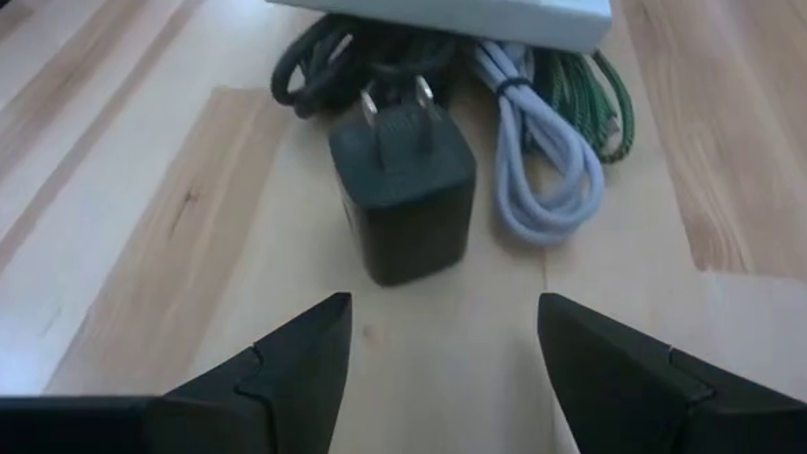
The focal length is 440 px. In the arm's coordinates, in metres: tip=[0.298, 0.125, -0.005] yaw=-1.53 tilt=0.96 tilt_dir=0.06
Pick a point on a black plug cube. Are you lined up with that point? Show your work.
Black plug cube: at (402, 198)
Where the gripper would land if lowered vertically: (445, 329)
Gap right in the image ≈ -0.011 m
Gap up in the image ≈ 0.016 m
Image right, in the arm's axes = (cos(yaw), sin(yaw)) = (cos(-1.53), sin(-1.53)) = (0.041, -0.999)
Image up, in the arm's axes = (-sin(yaw), cos(yaw)) = (0.999, 0.041)
Move = gap right × image right + gap up × image up = -0.011 × (0.041, -0.999) + 0.016 × (0.999, 0.041) = (0.016, 0.012) m
Target = tip + move = (0.298, 0.125) + (0.016, 0.012) = (0.314, 0.137) m
Distance to move = √(0.016² + 0.012²) = 0.02000 m
Lined up (within 0.02 m)? 0.02000 ≥ 0.02, so no
